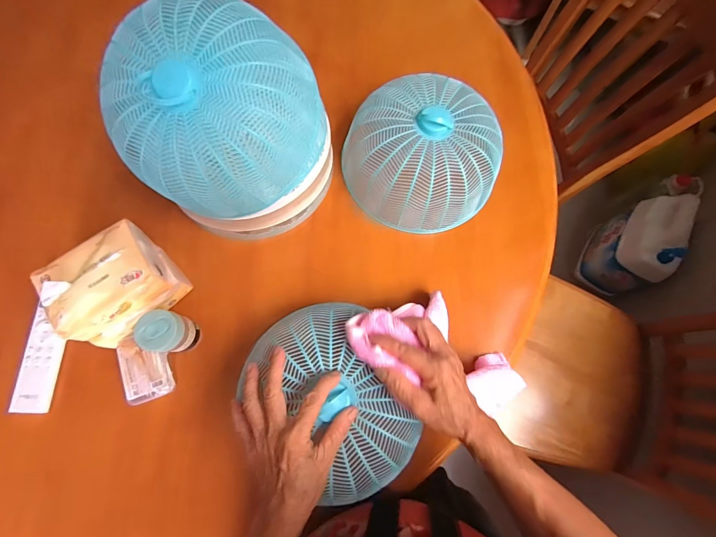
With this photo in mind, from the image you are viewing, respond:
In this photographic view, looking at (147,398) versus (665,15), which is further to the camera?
(665,15)

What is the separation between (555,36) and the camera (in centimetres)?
82.1

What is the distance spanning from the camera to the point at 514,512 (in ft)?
1.047

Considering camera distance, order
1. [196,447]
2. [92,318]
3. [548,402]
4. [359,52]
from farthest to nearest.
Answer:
[548,402]
[359,52]
[196,447]
[92,318]

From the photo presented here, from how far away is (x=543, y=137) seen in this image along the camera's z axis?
1.883 ft

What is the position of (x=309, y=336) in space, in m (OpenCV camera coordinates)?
(-0.055, 0.077, 0.395)

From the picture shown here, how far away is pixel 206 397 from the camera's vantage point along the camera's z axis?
46.7 cm

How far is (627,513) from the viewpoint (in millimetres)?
1051

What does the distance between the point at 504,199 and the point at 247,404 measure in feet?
1.527

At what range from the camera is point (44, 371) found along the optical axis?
1.498ft

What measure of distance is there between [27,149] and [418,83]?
24.31 inches

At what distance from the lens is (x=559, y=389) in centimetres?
76.6

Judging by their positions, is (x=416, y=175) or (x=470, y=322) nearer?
(x=416, y=175)

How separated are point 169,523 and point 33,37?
80.3 cm

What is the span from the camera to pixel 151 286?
41.8 centimetres

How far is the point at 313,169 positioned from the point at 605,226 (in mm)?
1086

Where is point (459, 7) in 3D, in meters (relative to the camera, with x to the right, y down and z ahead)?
(0.186, -0.478, 0.643)

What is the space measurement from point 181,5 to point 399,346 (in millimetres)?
395

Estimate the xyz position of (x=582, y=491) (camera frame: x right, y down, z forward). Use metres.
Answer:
(0.732, 0.727, 1.143)

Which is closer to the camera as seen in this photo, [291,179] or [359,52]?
[291,179]

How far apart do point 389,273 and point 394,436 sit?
0.223m

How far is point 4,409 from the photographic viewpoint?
45.0cm

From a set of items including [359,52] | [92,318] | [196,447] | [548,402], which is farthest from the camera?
[548,402]
